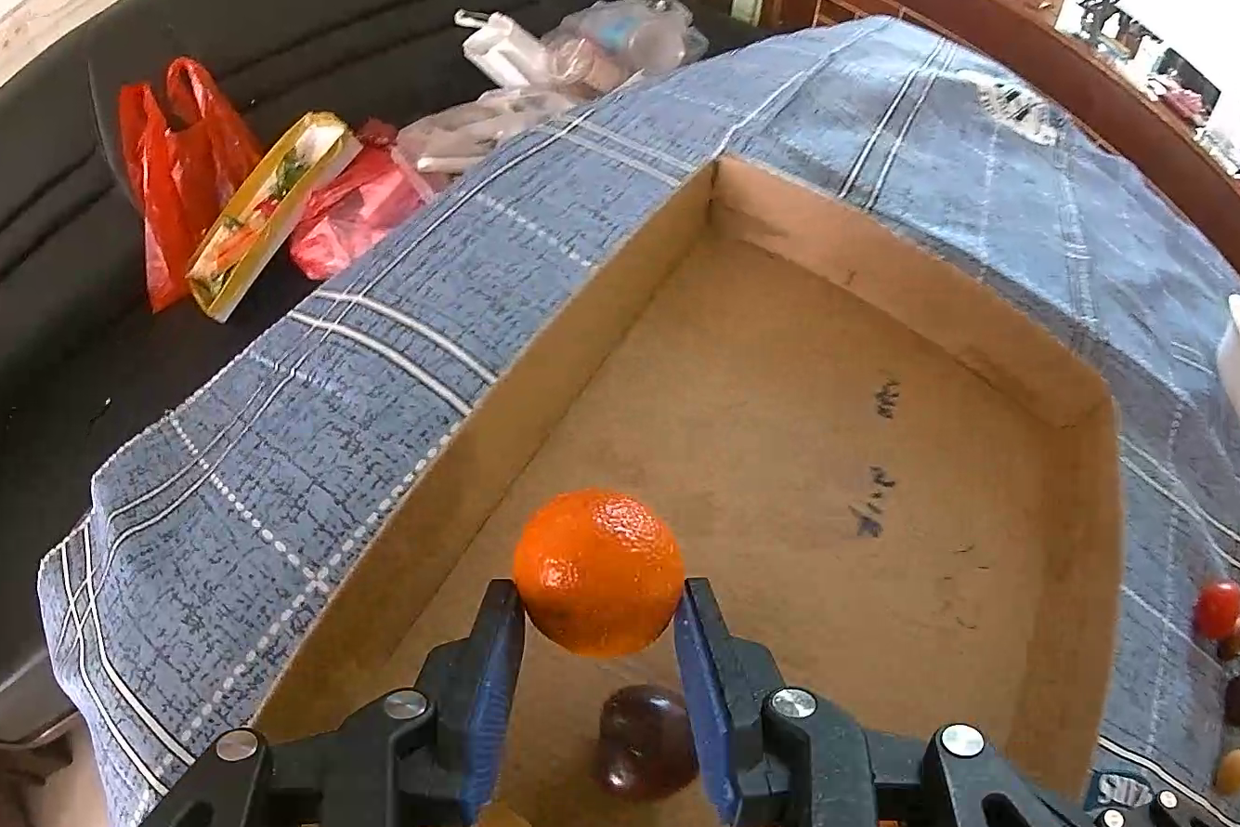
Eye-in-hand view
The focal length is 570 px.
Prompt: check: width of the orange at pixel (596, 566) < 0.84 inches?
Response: no

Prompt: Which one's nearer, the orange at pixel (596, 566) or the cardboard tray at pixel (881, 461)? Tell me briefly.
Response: It looks like the orange is nearer.

